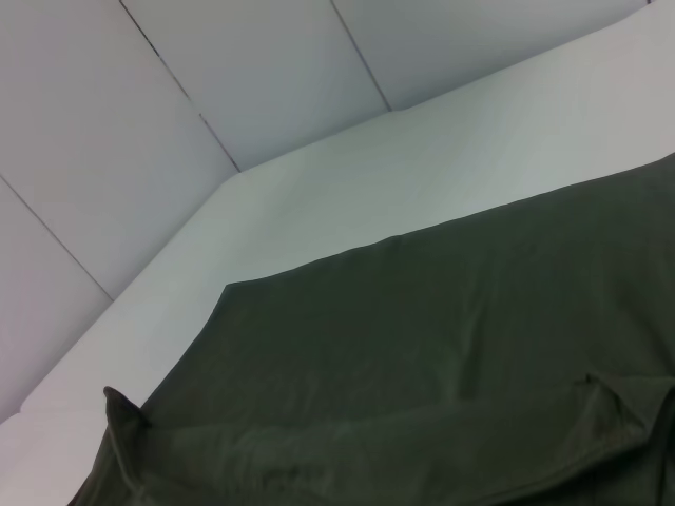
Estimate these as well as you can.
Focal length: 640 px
Between pixel x=160, y=53 and pixel x=493, y=20, the greater distance from the camera belongs to pixel x=160, y=53.
The image puts pixel x=576, y=215 at a depth of 52.3cm.
The z-distance from the camera to the pale wall at x=212, y=85 is 116.6cm.
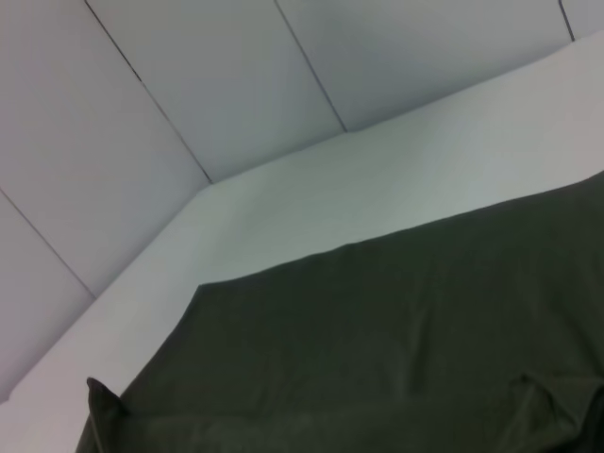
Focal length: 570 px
Between pixel x=426, y=279 and the shirt at x=377, y=377, the greater distance from the camera belongs to pixel x=426, y=279.
The image puts pixel x=50, y=107 at a depth of 102.6cm.
The z-distance from the camera to pixel x=402, y=109 is 99.2cm.
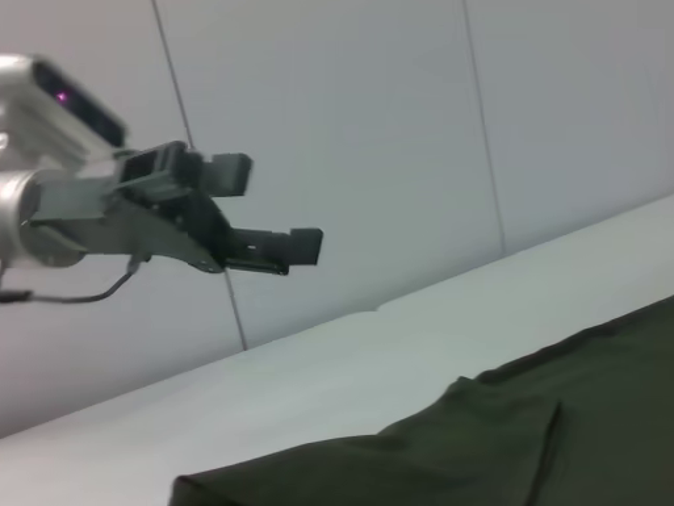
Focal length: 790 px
Between the panelled wall at x=461, y=117 and pixel x=212, y=129, the greater distance from the camera belongs to the panelled wall at x=461, y=117.
The image puts pixel x=580, y=444 at a depth of 52.8cm.
The z-distance from the camera to pixel x=553, y=84 is 107.7cm.
